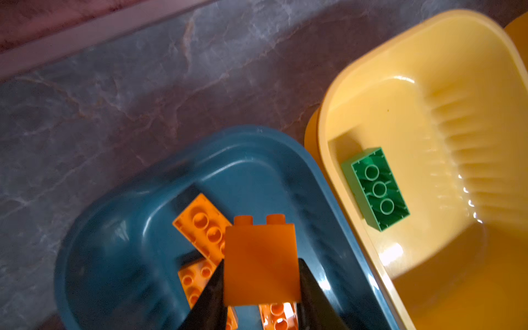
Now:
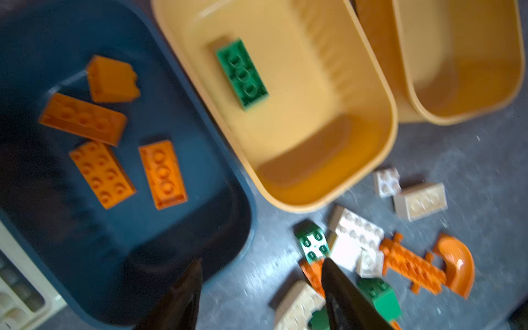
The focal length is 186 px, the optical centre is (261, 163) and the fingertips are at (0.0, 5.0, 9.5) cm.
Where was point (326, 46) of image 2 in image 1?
[473, 150]
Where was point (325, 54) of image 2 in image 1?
[468, 157]
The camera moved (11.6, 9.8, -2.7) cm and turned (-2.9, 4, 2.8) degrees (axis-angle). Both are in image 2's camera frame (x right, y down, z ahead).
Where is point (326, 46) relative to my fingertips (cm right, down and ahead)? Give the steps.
Match in image 1: (473, 150)
Lens distortion: small
Without the rotation = (473, 150) rotated by (2.9, -4, -2.8) degrees = (445, 132)
Parallax in x = 445 - 326 = 119 px
Pixels from centre = 445 - 261 = 184 px
Depth = (focal length * move right - pixels from centre * move ahead) / parallax = (186 * 11.6 - 184 * (-2.7)) / 119 = (2157.6 - (-496.8)) / 119 = 2654.4 / 119 = 22.3 cm
Right of the camera ~ 7.8 cm
Down from the camera ~ -13.2 cm
Offset = (right, down, depth) - fingertips = (7.8, -13.2, 22.3) - (0.0, 5.0, 9.5) = (7.8, -18.2, 12.8) cm
Between the fingers? no
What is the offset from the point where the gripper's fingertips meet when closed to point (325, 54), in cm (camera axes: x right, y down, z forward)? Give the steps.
Match in image 1: (468, 157)
Lens distortion: small
Without the rotation = (468, 157) rotated by (2.9, -4, -2.8) degrees = (441, 139)
Parallax in x = 441 - 325 = 116 px
Pixels from centre = 441 - 261 = 180 px
Depth = (focal length * move right - pixels from centre * move ahead) / parallax = (186 * 11.6 - 180 * (-2.7)) / 116 = (2157.6 - (-486)) / 116 = 2643.6 / 116 = 22.8 cm
Right of the camera ~ 7.8 cm
Down from the camera ~ -12.6 cm
Offset = (right, down, depth) - fingertips = (7.8, -12.6, 22.8) - (0.0, 5.0, 9.5) = (7.8, -17.6, 13.3) cm
Between the fingers? no
